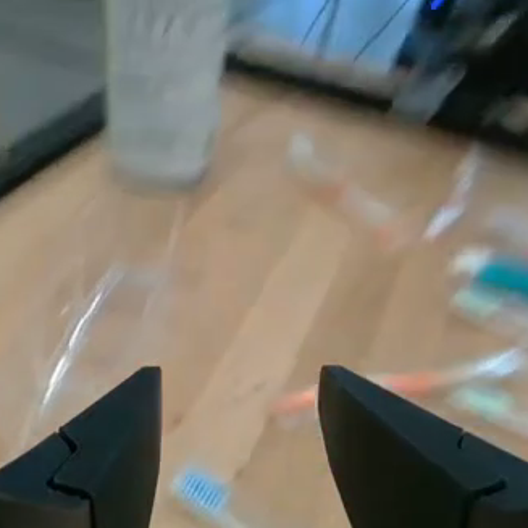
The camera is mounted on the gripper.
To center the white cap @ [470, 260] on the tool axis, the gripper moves 0.236 meters to the right and 0.075 meters down.
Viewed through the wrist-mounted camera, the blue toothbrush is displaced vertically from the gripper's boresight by 0.151 meters down.
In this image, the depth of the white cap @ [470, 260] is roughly 0.460 meters.
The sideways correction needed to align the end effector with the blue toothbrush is 0.004 meters to the left.
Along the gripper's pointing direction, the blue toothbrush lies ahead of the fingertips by 0.142 meters.
